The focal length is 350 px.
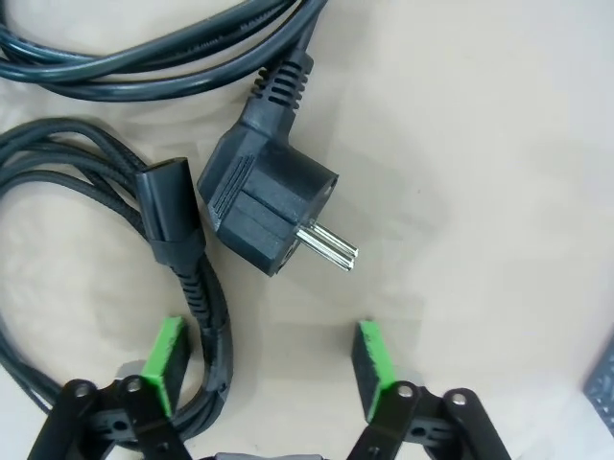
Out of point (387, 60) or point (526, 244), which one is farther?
point (526, 244)

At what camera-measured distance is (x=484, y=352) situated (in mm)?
161

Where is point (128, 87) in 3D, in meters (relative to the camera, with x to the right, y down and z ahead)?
(-0.055, -0.046, 0.091)

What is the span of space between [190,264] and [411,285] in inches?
3.48

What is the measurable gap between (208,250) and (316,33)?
8.8 cm

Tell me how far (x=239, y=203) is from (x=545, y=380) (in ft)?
0.730

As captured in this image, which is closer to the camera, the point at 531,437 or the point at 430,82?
the point at 430,82

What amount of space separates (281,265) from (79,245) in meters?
0.087

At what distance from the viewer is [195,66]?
0.103 meters

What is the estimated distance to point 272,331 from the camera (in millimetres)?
144

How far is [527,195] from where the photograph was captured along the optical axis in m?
0.131

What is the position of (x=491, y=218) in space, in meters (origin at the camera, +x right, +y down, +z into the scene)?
(0.078, -0.008, 0.133)

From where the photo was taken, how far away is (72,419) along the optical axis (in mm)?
70

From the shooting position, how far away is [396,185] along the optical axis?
0.125 meters

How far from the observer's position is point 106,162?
0.355 ft

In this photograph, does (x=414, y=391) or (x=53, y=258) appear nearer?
(x=414, y=391)

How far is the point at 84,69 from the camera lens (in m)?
0.086

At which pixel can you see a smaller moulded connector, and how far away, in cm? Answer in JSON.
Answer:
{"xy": [163, 215], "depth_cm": 9.7}
